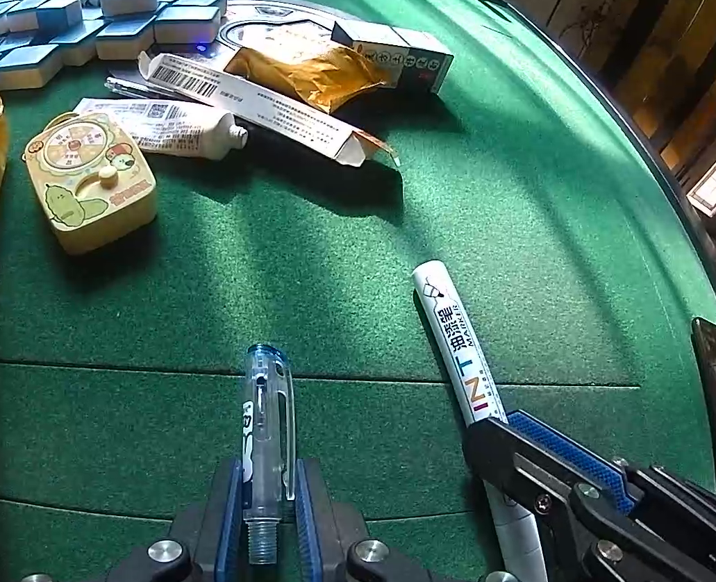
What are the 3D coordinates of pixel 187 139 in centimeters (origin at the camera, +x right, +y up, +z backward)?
(-7.2, 7.0, -17.3)

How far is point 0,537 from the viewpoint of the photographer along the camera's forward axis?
0.08 meters

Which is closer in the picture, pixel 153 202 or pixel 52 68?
pixel 153 202

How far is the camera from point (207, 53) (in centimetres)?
24.6

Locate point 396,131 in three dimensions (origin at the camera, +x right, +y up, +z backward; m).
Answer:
(0.026, 0.094, -0.241)

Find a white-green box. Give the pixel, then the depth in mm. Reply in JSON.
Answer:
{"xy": [393, 51], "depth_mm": 243}

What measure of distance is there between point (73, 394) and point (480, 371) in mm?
141

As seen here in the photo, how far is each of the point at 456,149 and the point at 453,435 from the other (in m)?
0.17

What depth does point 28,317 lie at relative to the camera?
0.402 ft

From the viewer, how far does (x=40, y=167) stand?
13.4 centimetres

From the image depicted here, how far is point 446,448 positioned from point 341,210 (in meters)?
0.11

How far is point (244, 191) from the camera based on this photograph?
182mm

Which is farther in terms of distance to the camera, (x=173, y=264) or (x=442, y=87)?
(x=442, y=87)

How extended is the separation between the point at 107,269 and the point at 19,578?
117 mm

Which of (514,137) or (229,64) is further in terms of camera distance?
(514,137)

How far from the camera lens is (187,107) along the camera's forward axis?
179mm

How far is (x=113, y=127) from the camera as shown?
153 millimetres

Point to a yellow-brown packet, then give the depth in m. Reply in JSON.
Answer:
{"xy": [314, 73], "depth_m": 0.211}

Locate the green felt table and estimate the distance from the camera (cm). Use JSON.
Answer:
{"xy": [496, 194], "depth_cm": 23.7}

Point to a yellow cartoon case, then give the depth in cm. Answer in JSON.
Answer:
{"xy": [90, 178], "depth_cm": 14.0}

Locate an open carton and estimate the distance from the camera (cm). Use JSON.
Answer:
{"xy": [260, 106], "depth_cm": 18.7}

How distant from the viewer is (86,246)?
0.14 metres

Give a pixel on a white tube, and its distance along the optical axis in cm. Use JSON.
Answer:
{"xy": [163, 127], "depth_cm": 17.8}
